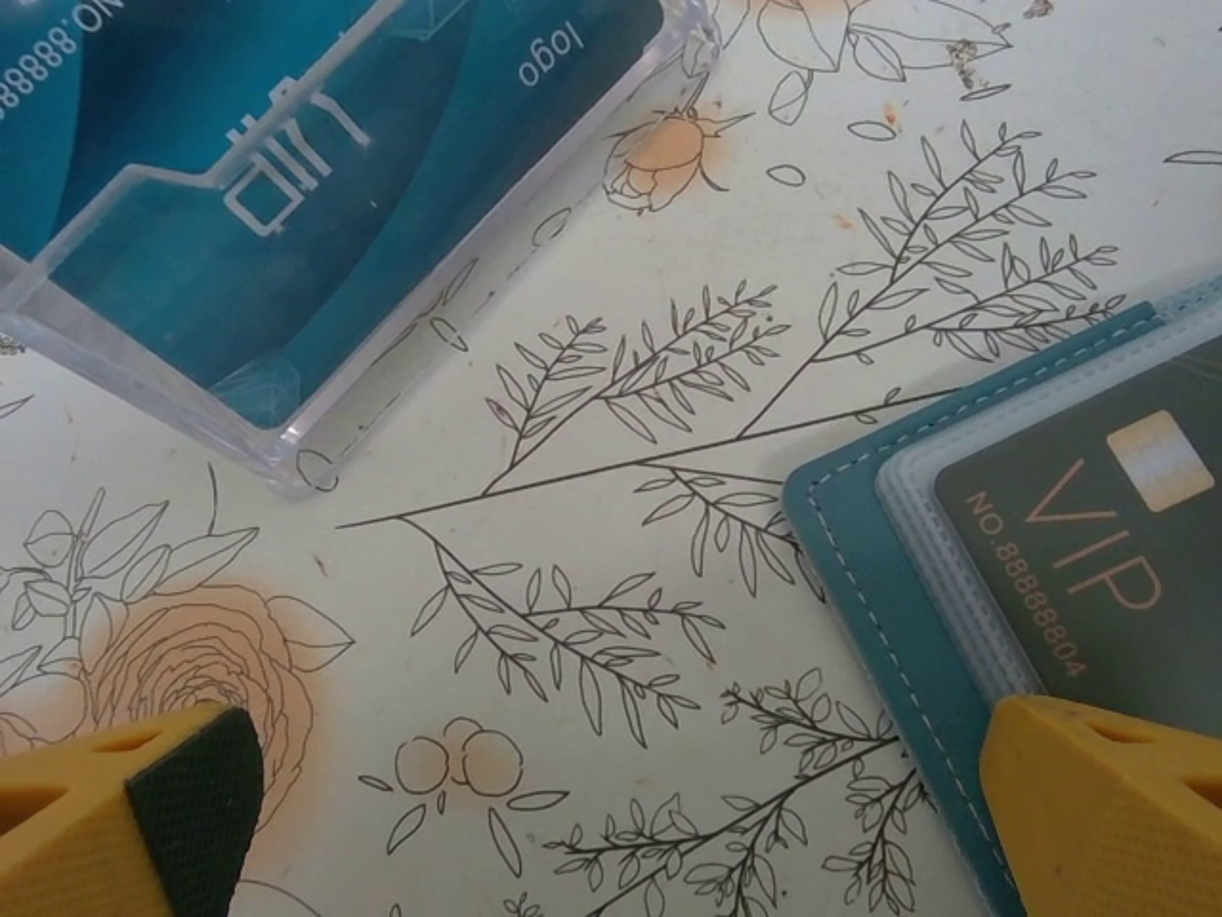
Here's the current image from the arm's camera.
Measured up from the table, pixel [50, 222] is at 4 centimetres.
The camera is 11 centimetres above the table.
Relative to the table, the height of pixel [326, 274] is 2 centimetres.
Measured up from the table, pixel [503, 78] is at 2 centimetres.
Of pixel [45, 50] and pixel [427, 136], pixel [427, 136] is lower.
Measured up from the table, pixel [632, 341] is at 0 centimetres.
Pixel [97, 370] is 3 centimetres above the table.
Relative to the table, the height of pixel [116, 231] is 4 centimetres.
